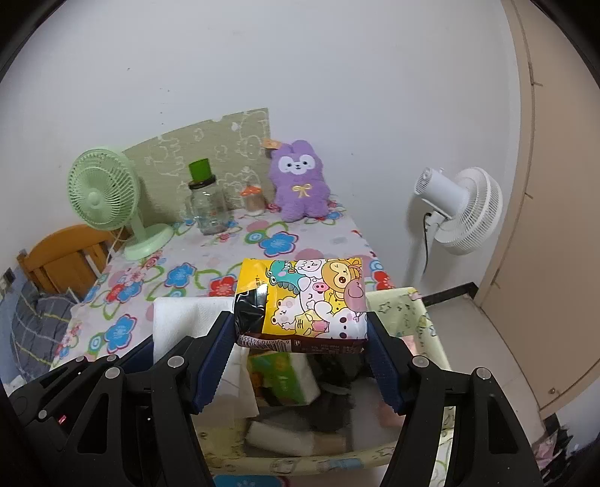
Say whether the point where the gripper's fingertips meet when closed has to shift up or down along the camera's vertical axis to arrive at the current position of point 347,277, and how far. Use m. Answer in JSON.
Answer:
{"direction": "up", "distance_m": 0.026}

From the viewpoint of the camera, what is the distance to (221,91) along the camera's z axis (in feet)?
1.532

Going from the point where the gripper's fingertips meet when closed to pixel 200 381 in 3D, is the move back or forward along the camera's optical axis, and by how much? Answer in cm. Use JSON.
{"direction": "back", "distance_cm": 6.3}

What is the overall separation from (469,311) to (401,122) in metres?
1.094

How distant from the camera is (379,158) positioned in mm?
627

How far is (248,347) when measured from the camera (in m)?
0.116

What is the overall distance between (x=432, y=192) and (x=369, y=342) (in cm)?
58.7

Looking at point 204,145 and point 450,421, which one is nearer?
point 450,421

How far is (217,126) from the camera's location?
1.719 feet

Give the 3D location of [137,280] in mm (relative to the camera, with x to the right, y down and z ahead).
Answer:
(-371, 53, 438)

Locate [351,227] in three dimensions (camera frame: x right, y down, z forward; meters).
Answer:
(0.119, -0.066, 0.501)

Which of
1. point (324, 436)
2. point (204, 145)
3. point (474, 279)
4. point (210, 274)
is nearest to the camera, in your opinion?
point (324, 436)

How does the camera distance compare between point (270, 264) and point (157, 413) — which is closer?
point (157, 413)

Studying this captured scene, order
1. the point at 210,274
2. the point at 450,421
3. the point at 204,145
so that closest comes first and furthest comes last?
the point at 450,421 < the point at 210,274 < the point at 204,145

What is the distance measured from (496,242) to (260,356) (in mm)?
1255

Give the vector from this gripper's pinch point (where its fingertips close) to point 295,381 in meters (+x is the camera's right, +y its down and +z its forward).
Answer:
(-0.003, 0.067, 0.042)

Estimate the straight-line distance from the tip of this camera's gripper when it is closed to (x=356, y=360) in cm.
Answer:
9.6

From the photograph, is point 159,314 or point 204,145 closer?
point 159,314

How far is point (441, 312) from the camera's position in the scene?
108.4 centimetres

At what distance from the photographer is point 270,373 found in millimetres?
184

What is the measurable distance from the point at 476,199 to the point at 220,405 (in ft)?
2.260

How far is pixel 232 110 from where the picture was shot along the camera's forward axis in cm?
50.5

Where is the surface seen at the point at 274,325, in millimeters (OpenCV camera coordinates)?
(-11, 33, 109)

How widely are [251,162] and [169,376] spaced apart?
2.039ft

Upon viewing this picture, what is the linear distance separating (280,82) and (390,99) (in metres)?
0.317

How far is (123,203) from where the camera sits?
15.98 inches

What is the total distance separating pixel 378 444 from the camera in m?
0.157
